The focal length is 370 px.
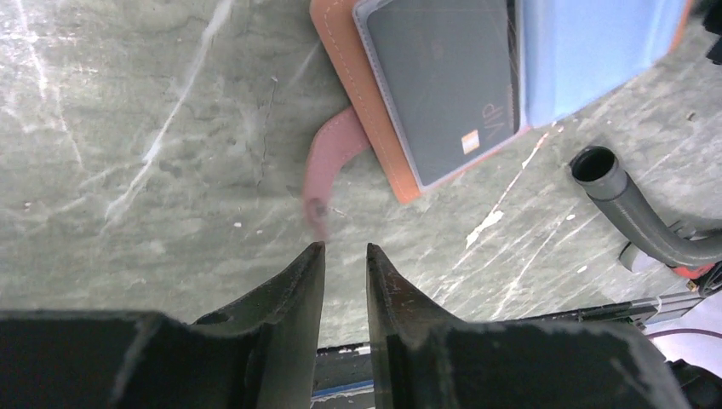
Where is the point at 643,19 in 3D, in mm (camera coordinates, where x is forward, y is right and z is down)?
(153, 119, -79)

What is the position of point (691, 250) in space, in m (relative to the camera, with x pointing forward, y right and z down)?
(0.314, 0.287, 0.038)

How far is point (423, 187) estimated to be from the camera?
0.177m

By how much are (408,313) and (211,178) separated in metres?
0.100

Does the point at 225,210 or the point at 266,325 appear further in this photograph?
the point at 225,210

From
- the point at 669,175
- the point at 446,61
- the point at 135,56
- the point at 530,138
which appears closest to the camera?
the point at 135,56

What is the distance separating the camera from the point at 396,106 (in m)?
0.141

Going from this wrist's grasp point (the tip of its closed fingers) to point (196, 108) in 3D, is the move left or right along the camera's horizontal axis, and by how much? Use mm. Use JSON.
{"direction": "left", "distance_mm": 49}

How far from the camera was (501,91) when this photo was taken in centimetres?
15.5

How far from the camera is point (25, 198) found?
0.404ft

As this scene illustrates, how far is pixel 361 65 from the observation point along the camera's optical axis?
0.416 ft

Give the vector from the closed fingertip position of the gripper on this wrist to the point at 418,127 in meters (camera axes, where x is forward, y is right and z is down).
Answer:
(0.003, 0.030, -0.050)

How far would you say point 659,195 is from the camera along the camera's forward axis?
301 mm

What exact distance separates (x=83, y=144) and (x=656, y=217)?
1.097ft

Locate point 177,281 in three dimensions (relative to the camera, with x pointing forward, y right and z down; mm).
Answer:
(173, -87, 35)

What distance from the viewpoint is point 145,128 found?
0.122 metres

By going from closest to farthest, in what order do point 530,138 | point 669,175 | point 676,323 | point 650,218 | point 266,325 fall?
point 266,325 → point 530,138 → point 650,218 → point 669,175 → point 676,323

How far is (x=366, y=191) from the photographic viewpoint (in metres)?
0.178

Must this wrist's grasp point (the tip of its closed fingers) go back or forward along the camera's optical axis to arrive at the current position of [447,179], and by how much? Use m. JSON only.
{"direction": "forward", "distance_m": 0.044}

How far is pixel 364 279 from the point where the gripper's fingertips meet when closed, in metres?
0.083

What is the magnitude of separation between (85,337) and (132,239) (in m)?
0.134

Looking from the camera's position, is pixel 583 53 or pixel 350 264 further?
pixel 350 264

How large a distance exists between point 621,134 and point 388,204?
15.5 cm

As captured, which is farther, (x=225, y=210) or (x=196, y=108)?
(x=225, y=210)

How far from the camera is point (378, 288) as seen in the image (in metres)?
0.095

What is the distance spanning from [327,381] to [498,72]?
266 millimetres

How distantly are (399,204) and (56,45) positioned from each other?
0.480 ft
